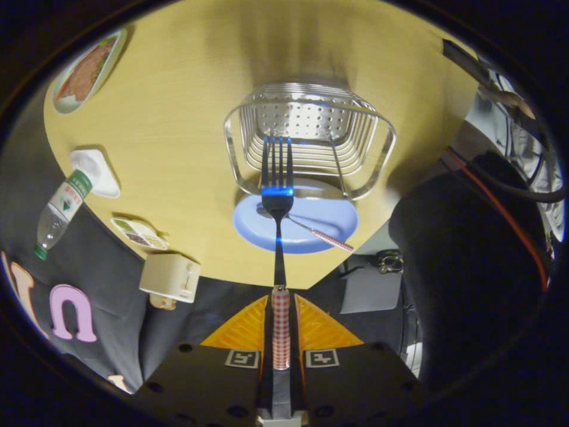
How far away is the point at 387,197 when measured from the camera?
0.845ft

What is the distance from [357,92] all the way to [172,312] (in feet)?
3.476

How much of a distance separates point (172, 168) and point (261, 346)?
0.267 m

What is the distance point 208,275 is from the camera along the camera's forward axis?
2.166 feet

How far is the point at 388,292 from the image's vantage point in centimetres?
93.5

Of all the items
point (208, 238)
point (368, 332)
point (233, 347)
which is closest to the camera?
point (233, 347)

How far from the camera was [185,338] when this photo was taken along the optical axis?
0.666 metres

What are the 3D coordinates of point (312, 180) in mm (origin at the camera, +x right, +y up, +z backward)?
(34, 46, -233)

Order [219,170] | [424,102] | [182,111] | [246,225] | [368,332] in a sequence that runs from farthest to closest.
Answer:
[368,332]
[246,225]
[219,170]
[182,111]
[424,102]

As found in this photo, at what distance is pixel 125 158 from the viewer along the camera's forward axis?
0.698ft

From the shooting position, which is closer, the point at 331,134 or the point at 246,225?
the point at 331,134

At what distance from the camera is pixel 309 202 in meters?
0.279

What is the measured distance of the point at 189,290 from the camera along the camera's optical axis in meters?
0.472

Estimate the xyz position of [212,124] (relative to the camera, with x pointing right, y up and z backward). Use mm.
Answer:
(-79, 114, -183)

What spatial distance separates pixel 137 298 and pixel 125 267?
0.194m

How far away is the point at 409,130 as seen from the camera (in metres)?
0.163

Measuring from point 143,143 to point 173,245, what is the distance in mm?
342

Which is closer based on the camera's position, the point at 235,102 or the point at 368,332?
the point at 235,102

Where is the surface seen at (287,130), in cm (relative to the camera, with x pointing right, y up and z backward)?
(0.3, 9.9, -18.5)

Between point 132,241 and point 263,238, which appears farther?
point 132,241

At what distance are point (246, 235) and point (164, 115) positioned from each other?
0.251 m

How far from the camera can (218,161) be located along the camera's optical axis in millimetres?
228

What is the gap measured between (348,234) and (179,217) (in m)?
0.317
